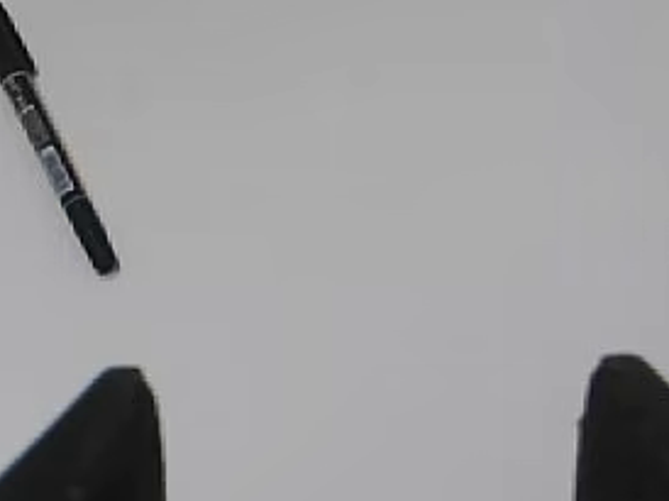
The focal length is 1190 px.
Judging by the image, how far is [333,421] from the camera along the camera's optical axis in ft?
1.228

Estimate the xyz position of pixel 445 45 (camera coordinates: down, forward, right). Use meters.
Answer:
(-0.081, 0.468, 0.044)

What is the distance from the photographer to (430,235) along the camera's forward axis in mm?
415

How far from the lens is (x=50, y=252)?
0.407 meters

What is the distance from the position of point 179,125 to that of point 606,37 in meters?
0.174

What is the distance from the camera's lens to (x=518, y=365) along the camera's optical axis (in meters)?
0.387

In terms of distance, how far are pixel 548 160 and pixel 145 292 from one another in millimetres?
153

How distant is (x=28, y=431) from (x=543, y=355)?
0.163m

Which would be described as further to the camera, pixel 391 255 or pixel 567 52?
pixel 567 52

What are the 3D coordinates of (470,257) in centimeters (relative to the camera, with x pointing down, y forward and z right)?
(0.3, 41.1, 4.7)

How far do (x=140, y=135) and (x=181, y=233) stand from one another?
0.047 m

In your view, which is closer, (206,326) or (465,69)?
(206,326)

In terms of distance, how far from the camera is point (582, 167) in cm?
43.5

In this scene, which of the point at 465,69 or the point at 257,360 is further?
the point at 465,69

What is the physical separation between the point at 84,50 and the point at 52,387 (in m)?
0.144

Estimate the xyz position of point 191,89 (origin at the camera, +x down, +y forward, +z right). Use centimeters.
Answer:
(-6.1, 45.1, -5.4)

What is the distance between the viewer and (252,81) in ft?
1.490

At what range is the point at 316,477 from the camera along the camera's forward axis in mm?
364

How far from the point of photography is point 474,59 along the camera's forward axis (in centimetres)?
46.4

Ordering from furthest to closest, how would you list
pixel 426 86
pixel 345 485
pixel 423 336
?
pixel 426 86 → pixel 423 336 → pixel 345 485

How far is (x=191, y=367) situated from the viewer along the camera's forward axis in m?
0.384

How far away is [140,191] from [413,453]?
135 millimetres

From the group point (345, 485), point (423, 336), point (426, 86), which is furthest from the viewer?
point (426, 86)
